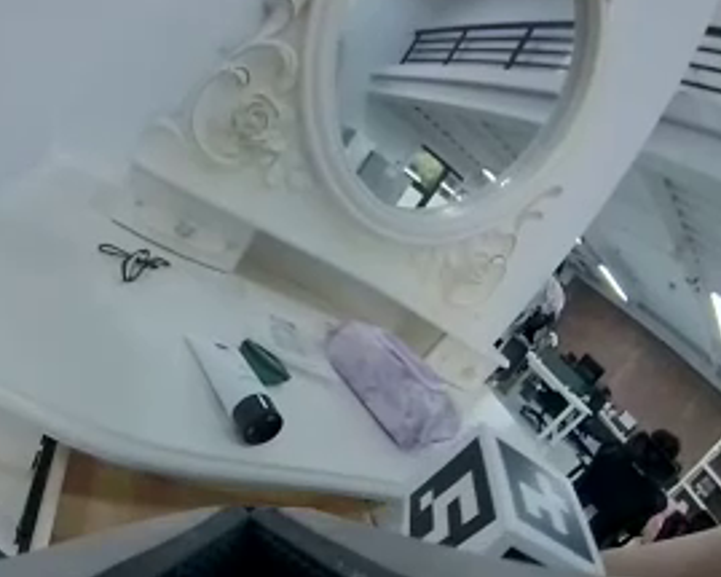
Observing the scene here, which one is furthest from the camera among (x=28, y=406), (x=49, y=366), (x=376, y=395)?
(x=376, y=395)

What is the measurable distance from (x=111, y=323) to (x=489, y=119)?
16.484ft

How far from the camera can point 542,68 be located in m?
4.343

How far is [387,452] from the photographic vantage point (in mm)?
402

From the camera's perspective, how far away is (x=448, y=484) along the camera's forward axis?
7.10 inches

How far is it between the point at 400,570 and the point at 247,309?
40.6cm

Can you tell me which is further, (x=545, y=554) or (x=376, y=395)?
(x=376, y=395)

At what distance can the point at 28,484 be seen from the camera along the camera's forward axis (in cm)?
23.8

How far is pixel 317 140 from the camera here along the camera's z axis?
0.575 metres

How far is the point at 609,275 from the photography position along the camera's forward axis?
6.058 metres

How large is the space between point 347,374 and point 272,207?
0.911 ft

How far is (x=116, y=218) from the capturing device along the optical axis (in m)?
0.417

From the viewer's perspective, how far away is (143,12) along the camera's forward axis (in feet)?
1.410

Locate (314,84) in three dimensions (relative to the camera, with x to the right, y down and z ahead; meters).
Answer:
(-0.052, -0.283, 0.536)

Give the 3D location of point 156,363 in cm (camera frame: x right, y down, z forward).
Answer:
(-15.2, 5.7, 27.6)

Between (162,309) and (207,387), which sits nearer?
(207,387)

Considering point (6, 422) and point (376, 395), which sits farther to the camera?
point (376, 395)

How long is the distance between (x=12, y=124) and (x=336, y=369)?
562mm

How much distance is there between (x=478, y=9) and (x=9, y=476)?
6.398 m

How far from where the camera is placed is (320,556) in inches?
3.02

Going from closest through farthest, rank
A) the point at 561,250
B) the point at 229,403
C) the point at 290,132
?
the point at 229,403, the point at 290,132, the point at 561,250

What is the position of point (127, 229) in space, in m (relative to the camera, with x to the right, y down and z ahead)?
(-0.270, -0.075, 0.421)

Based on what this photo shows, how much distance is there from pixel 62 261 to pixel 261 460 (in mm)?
248
